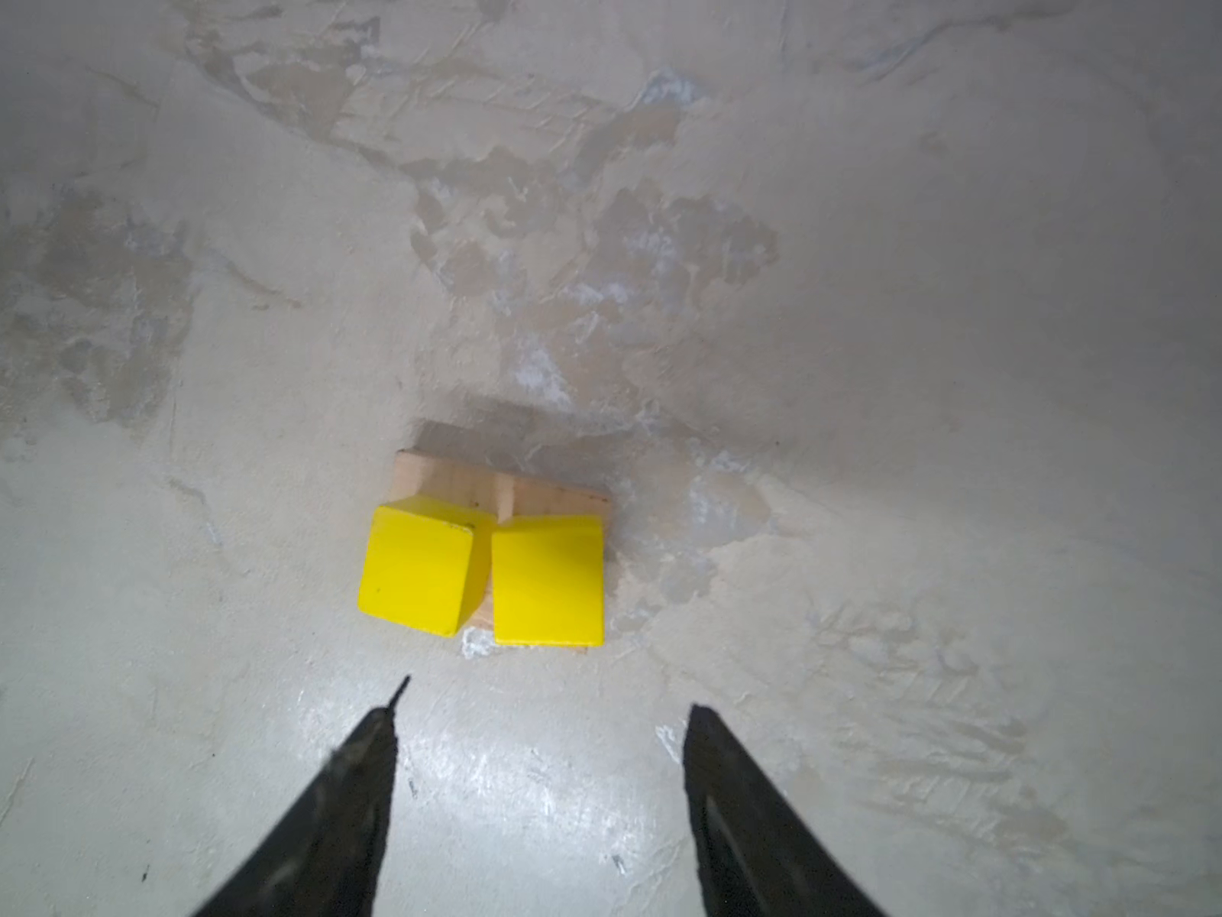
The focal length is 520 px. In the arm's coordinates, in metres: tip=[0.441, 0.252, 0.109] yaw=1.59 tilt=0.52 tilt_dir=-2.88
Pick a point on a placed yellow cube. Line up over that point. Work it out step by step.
Placed yellow cube: pixel (547, 549)
Spot straight below the gripper: (558, 660)
Error right in the image ~ -0.002 m
Error up in the image ~ 0.028 m
Image right, in the arm's axes = (cos(yaw), sin(yaw)) = (cos(1.59), sin(1.59)) = (-0.019, 1.000)
Image up, in the arm's axes = (-sin(yaw), cos(yaw)) = (-1.000, -0.019)
Move = error right * image right + error up * image up = -0.002 * (-0.019, 1.000) + 0.028 * (-1.000, -0.019) = (-0.028, -0.003) m
Target = tip + move = (0.441, 0.252) + (-0.028, -0.003) = (0.413, 0.249) m
Length of the move = sqrt((-0.028)**2 + (-0.003)**2) = 0.028 m
Lined up before moving (within 0.02 m)? 0.028 >= 0.02, so no
